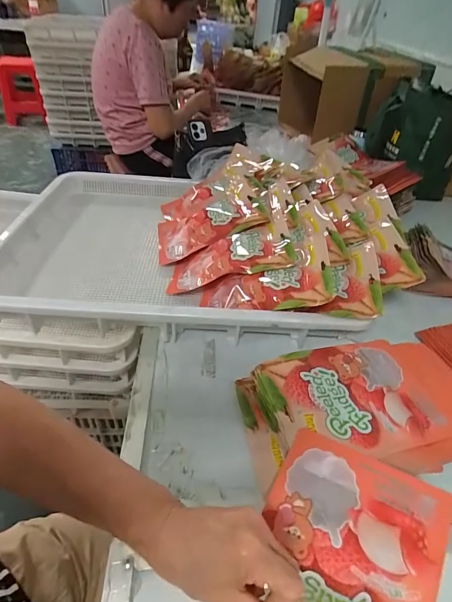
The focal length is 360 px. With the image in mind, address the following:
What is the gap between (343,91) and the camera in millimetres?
1225

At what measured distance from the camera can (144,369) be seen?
0.526 metres

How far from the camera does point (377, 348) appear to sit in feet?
1.749

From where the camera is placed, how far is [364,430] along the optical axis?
0.420m

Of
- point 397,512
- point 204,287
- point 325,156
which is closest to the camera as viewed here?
point 397,512

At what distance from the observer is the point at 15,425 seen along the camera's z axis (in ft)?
0.929

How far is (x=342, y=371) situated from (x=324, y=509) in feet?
0.592

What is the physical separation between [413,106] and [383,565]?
0.997 meters

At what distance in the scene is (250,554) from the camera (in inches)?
9.65

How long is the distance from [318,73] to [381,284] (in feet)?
4.289

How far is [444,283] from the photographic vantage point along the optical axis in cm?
68.8

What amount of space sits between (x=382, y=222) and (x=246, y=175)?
316 millimetres

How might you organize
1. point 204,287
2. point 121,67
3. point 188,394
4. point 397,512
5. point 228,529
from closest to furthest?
1. point 228,529
2. point 397,512
3. point 188,394
4. point 204,287
5. point 121,67

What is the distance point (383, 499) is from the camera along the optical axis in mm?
352

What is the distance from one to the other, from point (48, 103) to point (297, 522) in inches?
77.65

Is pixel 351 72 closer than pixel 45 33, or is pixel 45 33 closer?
pixel 351 72

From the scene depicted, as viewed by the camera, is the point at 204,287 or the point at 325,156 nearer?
the point at 204,287

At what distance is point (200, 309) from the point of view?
523 millimetres

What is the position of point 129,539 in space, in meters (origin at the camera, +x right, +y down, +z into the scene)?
(-0.071, 0.176, 0.264)

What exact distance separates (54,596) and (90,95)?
183.0 cm

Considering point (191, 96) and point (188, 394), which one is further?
point (191, 96)

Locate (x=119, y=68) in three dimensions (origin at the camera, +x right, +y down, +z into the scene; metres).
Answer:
(-0.378, -0.825, 1.269)

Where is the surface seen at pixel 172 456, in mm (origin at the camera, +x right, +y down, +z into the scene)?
(-63, 183, 422)
